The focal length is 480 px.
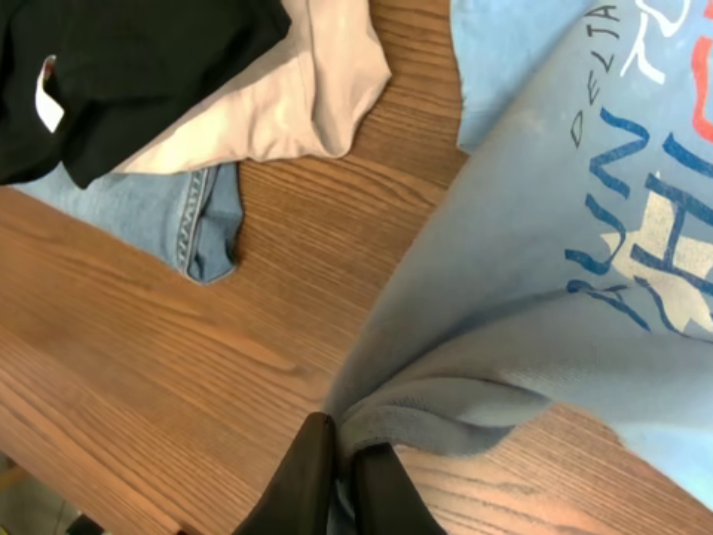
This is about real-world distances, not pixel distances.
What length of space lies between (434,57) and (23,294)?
0.444 meters

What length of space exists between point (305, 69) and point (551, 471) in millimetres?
298

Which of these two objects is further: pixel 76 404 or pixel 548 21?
pixel 76 404

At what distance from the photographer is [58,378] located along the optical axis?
465 mm

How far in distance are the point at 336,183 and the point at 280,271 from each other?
7.9 cm

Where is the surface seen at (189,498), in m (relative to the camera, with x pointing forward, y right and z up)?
(0.423, -0.149, -0.206)

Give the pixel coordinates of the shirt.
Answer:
(432, 424)

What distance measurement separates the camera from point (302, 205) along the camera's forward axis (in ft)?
1.140

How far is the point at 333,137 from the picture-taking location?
31.5 centimetres

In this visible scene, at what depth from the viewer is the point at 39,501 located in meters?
1.682

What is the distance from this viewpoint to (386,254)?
330 millimetres

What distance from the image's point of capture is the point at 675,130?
225mm

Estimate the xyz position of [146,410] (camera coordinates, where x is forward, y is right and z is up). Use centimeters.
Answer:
(42.8, -18.9, -12.9)

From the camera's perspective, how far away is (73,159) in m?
0.311

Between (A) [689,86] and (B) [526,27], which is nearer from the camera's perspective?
(A) [689,86]

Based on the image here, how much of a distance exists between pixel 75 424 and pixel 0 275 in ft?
0.554

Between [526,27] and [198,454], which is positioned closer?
[526,27]

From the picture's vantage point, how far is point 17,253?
0.464 meters
